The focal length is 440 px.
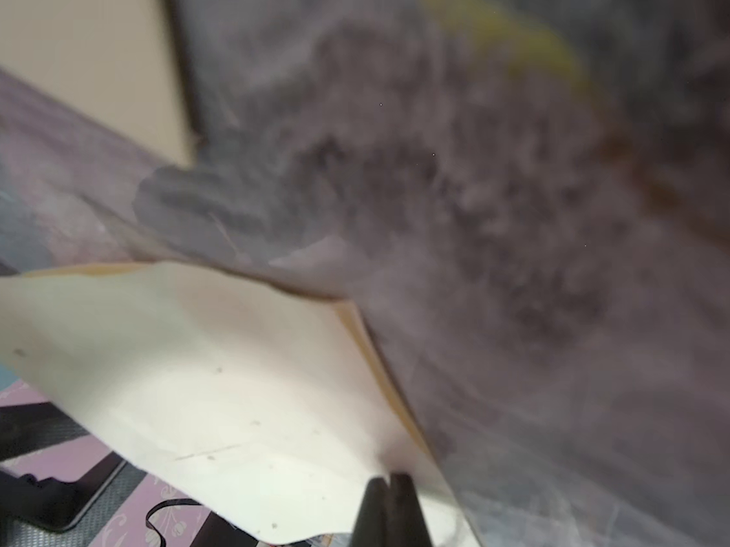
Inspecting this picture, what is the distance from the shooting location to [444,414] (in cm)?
6.3

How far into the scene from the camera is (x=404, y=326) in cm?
5.0

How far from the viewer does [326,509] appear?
134 mm

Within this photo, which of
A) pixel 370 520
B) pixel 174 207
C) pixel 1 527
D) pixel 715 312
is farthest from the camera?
pixel 1 527

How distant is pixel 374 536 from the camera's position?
0.08m

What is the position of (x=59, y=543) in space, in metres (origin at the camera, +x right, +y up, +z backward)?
(-0.098, -0.081, -0.149)

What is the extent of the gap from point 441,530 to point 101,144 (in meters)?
0.11

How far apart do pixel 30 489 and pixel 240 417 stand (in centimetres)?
8.8

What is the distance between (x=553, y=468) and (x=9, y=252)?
0.14 meters

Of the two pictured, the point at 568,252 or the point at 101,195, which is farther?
the point at 101,195

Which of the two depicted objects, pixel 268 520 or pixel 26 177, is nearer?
pixel 26 177

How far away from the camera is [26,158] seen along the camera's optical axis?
68 millimetres

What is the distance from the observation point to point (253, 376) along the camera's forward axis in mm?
89

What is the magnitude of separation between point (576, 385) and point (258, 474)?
0.380 ft

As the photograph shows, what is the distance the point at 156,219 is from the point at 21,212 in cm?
4.9

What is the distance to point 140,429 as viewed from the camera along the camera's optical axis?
0.433ft

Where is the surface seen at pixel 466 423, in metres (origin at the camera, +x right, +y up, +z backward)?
(0.015, -0.020, -0.062)

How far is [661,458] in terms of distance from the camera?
0.146ft

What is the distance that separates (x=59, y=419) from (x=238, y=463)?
0.05m

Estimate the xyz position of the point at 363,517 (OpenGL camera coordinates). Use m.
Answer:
(0.000, -0.042, -0.082)

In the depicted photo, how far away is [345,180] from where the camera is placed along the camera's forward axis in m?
0.04

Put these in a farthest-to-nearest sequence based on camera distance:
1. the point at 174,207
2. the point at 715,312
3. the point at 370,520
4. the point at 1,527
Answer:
the point at 1,527
the point at 370,520
the point at 174,207
the point at 715,312
